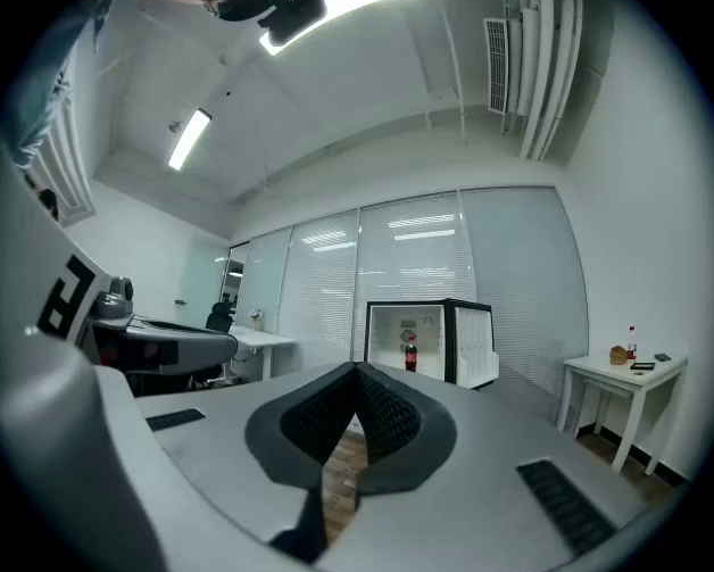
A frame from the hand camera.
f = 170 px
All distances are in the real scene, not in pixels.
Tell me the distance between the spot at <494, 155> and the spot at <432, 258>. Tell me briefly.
roughly 1.5 m
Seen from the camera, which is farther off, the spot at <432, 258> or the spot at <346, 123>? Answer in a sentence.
The spot at <346, 123> lies farther out.
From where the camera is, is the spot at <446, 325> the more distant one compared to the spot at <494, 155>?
no
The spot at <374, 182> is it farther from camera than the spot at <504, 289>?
yes
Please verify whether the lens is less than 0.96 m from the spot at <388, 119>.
no
